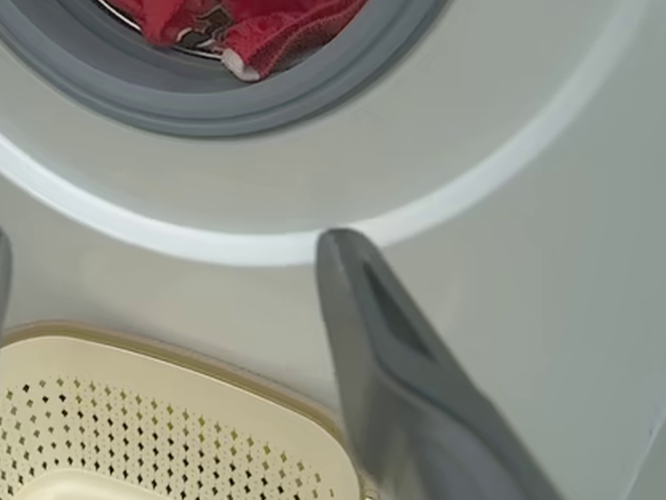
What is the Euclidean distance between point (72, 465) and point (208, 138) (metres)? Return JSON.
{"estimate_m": 0.280}
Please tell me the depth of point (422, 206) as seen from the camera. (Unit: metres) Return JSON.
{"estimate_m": 0.400}
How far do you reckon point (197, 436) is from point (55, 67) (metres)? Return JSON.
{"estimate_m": 0.255}
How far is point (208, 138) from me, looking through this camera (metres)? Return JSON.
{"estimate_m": 0.426}
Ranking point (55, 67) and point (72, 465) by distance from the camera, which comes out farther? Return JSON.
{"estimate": "point (72, 465)"}
